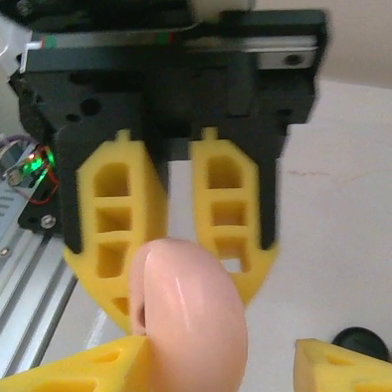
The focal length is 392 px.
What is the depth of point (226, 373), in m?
0.08
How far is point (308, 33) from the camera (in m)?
0.12
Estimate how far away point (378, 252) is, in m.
0.40
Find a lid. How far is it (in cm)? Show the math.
Position in the image: (196, 346)
Endpoints: (149, 341), (244, 319)
Span in the image = sqrt((244 - 149)^2 + (341 - 319)^2) = 98 px
Actual span ≈ 2.1 cm
Depth = focal length * actual span / span in the image = 392 * 2.1 / 98 = 8.4 cm
